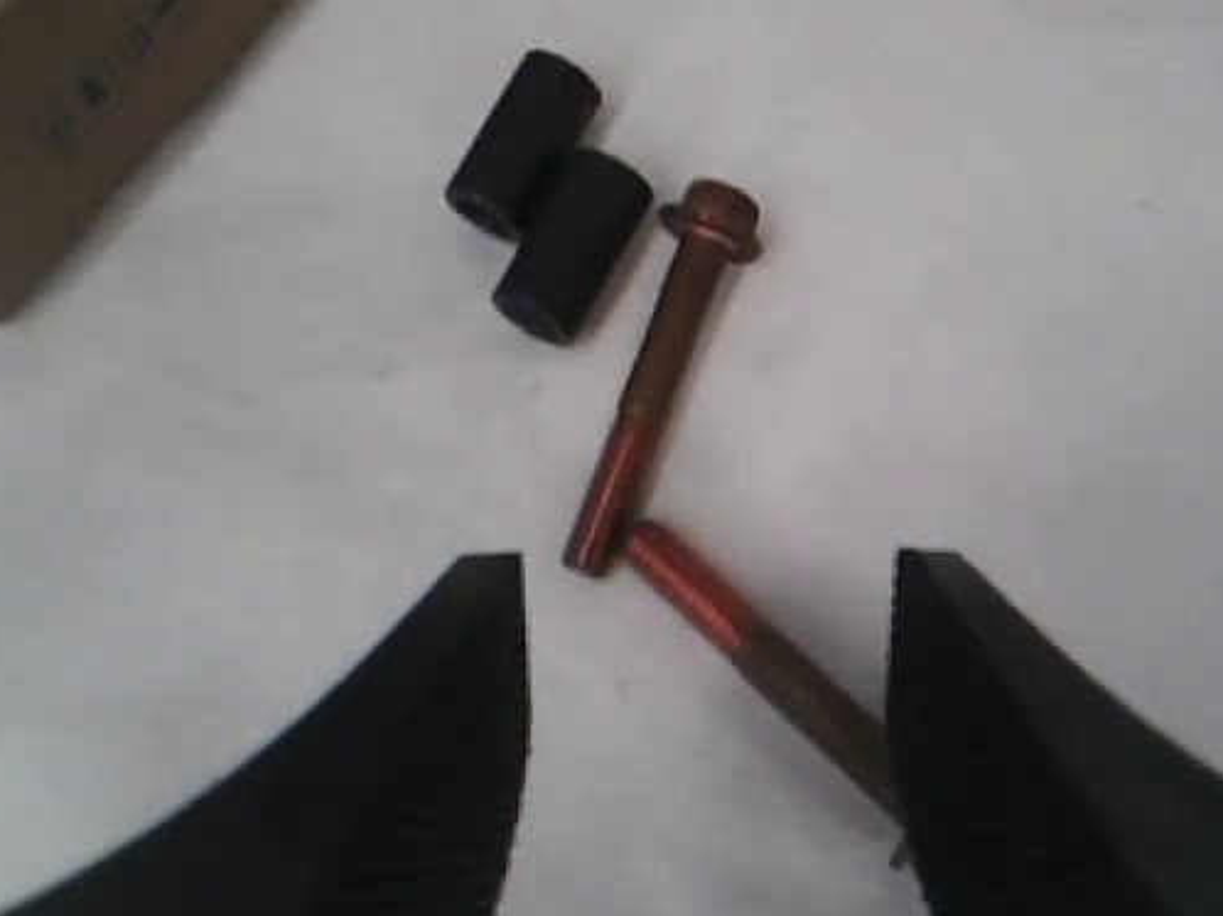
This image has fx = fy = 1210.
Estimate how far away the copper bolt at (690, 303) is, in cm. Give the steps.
True size ≈ 6.3 cm
Endpoints: (630, 517), (723, 186)
Apparent size = √((723 − 630)² + (517 − 186)²) = 344 px
Distance from the camera = focal length × true size ÷ apparent size = 1210 × 6.3 ÷ 344 = 22.2 cm
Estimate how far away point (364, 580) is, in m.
0.222
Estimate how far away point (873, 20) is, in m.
0.257
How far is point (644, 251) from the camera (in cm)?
24.2
